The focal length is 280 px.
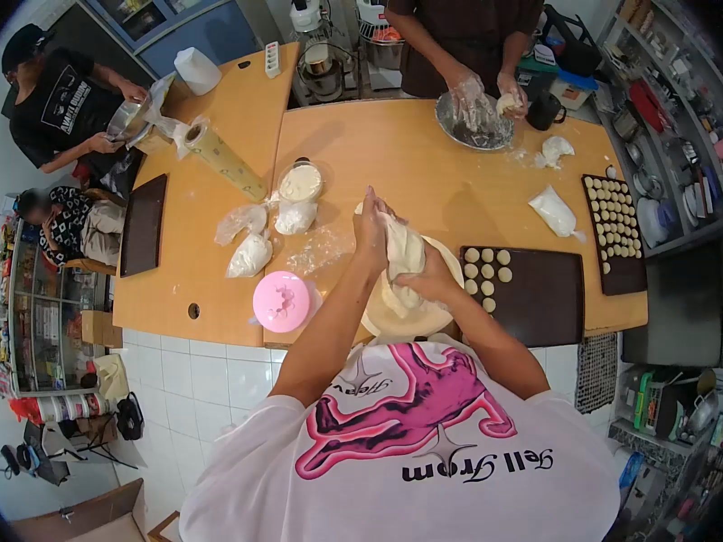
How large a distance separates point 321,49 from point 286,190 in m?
1.251

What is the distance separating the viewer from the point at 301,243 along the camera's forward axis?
27.08 inches

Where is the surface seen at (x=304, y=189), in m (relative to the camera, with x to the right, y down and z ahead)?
(-0.145, -0.211, 0.683)

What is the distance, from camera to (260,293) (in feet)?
1.689

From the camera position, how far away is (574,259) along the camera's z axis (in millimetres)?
570

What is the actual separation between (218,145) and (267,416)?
1.706 ft

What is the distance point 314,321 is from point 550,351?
1382mm

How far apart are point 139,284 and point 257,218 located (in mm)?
484

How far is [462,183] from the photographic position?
669 mm

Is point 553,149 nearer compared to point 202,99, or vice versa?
point 553,149

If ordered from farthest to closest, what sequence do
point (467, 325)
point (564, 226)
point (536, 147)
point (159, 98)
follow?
point (159, 98) → point (536, 147) → point (564, 226) → point (467, 325)

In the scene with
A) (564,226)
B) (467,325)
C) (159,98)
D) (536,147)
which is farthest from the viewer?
(159,98)

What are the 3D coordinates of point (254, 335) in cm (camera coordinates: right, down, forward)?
(-27.3, 16.7, 66.3)

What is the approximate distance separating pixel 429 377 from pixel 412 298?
12.4cm

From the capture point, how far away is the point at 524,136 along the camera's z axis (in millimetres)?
670

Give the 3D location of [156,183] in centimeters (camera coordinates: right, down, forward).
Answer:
(-77.9, -33.9, 80.8)

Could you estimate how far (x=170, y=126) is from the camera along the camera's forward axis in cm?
75.6

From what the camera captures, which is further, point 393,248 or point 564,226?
point 564,226

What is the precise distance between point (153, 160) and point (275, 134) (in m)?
0.599

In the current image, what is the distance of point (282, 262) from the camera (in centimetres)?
68.4

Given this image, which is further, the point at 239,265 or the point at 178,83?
the point at 178,83

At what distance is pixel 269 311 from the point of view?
503mm

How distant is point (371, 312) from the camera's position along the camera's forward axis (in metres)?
0.628
